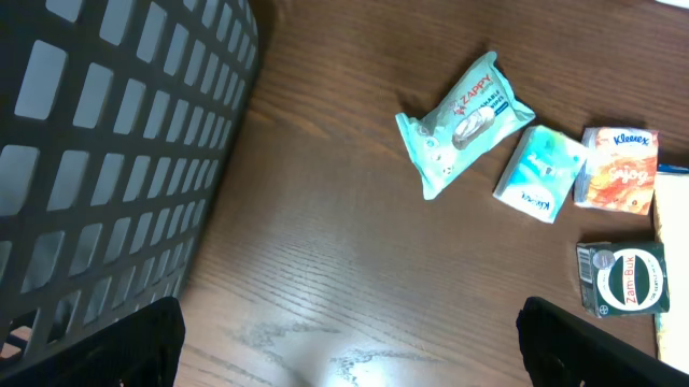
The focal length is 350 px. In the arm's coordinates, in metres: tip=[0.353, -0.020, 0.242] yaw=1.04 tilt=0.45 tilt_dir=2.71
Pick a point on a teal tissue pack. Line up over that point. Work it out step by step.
Teal tissue pack: at (549, 157)
Going straight down, the gripper lands at: (358, 226)
Gap right in the image ≈ 0.165 m
Gap up in the image ≈ 0.066 m
Image right, in the arm's axes = (cos(yaw), sin(yaw)) = (cos(1.04), sin(1.04)) = (0.506, 0.862)
Image up, in the arm's axes = (-sin(yaw), cos(yaw)) = (-0.862, 0.506)
Move = gap right × image right + gap up × image up = 0.165 × (0.506, 0.862) + 0.066 × (-0.862, 0.506) = (0.027, 0.176) m
New position = tip + move = (0.353, -0.020) + (0.027, 0.176) = (0.380, 0.156) m
Length of the move = √(0.027² + 0.176²) = 0.178 m
Lined up before moving (within 0.02 m)? 0.178 ≥ 0.02, so no
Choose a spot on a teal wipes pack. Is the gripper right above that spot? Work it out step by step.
Teal wipes pack: at (479, 114)
Going straight down, the gripper lands at: (358, 226)
Gap right in the image ≈ 0.103 m
Gap up in the image ≈ 0.101 m
Image right, in the arm's axes = (cos(yaw), sin(yaw)) = (cos(1.04), sin(1.04)) = (0.506, 0.862)
Image up, in the arm's axes = (-sin(yaw), cos(yaw)) = (-0.862, 0.506)
Move = gap right × image right + gap up × image up = 0.103 × (0.506, 0.862) + 0.101 × (-0.862, 0.506) = (-0.035, 0.140) m
New position = tip + move = (0.353, -0.020) + (-0.035, 0.140) = (0.318, 0.120) m
Length of the move = √((-0.035)² + 0.140²) = 0.144 m
Lined up (within 0.02 m)? 0.144 ≥ 0.02, so no
